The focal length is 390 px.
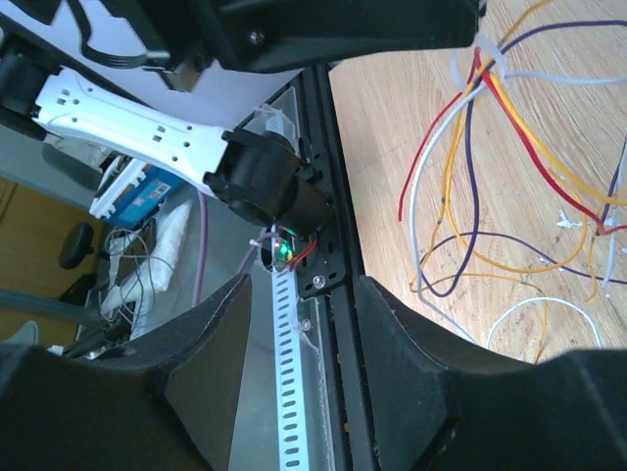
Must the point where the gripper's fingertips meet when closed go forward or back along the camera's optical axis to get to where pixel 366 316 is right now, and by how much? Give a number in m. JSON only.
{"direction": "back", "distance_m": 0.019}

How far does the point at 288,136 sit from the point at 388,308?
530mm

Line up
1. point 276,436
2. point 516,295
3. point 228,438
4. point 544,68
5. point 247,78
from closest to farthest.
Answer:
point 228,438, point 516,295, point 544,68, point 276,436, point 247,78

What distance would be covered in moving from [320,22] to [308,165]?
393 millimetres

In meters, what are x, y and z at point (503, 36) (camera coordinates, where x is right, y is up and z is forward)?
(0.196, 0.210, 0.399)

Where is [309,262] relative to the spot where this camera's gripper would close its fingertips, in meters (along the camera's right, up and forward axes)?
(-0.002, -0.011, 0.304)

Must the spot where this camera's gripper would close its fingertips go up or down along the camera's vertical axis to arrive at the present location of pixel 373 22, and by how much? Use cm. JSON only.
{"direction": "up", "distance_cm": 8.5}

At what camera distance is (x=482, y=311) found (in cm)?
31.0

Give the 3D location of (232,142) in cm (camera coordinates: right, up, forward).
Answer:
(-8.2, 9.3, 37.8)

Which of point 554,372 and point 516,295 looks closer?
point 554,372

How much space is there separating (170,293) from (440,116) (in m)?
0.516

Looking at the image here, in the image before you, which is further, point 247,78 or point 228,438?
point 247,78

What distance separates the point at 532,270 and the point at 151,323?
607mm

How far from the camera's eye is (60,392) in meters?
0.044

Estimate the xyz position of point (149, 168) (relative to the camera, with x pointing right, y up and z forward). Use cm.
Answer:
(-33.9, 14.1, 78.0)

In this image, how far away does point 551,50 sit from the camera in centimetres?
35.7

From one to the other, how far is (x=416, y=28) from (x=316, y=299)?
1.127 ft

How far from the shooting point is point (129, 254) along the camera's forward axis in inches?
31.20

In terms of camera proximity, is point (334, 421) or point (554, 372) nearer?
point (554, 372)

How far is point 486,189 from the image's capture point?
1.143 feet

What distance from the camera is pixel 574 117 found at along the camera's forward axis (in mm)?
319

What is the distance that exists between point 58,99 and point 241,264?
11.25 inches

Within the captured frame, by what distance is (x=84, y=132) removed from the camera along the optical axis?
377 millimetres

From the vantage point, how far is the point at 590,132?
306mm

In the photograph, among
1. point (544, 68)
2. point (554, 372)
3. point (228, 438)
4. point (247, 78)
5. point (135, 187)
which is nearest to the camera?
point (554, 372)

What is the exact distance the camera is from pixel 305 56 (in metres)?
0.132

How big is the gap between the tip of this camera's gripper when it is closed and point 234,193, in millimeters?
238
